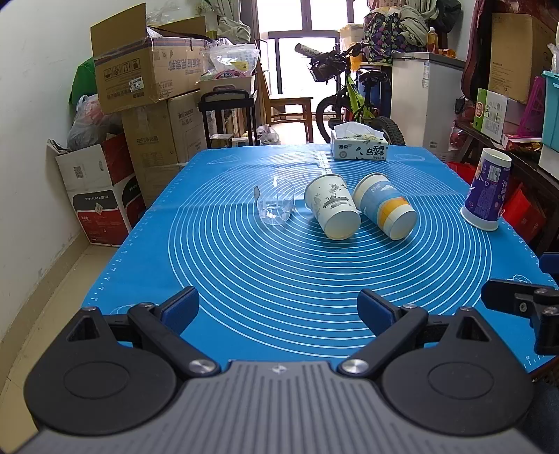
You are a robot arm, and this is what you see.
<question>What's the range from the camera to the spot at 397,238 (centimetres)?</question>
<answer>Approximately 32.6 cm.</answer>
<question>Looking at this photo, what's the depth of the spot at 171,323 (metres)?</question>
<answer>That's 0.103 m.</answer>
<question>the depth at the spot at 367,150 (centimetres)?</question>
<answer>About 56.8 cm.</answer>
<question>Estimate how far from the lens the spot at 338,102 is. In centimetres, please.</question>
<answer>148.0 cm.</answer>
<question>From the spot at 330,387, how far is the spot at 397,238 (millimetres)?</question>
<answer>Best guess: 312 mm.</answer>
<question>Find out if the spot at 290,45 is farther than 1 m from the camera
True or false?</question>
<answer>true</answer>
